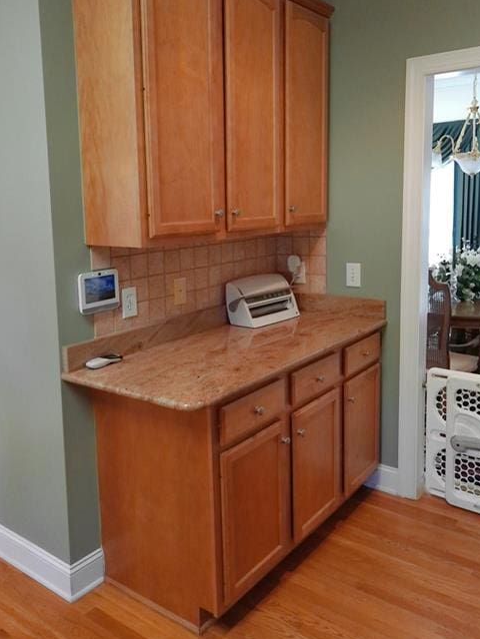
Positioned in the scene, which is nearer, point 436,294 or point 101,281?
point 101,281

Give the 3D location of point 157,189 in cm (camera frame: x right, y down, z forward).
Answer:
(-28, -45, 199)

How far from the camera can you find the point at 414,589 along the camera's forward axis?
2.32 metres

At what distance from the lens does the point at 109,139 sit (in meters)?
1.99

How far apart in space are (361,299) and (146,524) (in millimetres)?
1544

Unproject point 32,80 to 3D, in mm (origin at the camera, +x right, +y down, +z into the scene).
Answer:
(-711, -820, 1953)

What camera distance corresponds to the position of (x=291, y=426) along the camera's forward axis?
90.4 inches

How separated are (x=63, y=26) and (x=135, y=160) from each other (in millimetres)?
542

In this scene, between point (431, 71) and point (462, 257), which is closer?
point (431, 71)

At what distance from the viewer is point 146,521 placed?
213 centimetres

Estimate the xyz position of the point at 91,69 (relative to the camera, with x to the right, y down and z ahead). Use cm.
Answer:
(-51, -87, 198)

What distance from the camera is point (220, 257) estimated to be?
286 centimetres

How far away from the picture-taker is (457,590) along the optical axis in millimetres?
2311

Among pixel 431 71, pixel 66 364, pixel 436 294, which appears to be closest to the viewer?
pixel 66 364

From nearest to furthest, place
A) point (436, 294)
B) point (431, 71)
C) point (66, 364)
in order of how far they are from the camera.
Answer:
point (66, 364), point (431, 71), point (436, 294)

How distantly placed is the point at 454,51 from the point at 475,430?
1745 millimetres

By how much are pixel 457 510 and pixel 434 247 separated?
4184mm

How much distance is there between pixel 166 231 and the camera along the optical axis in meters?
2.05

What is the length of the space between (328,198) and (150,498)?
1.75m

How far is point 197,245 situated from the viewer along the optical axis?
8.74 feet

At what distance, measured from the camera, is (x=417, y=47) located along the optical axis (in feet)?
8.67

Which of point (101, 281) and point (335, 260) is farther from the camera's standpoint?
point (335, 260)

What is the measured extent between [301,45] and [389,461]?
2.09m
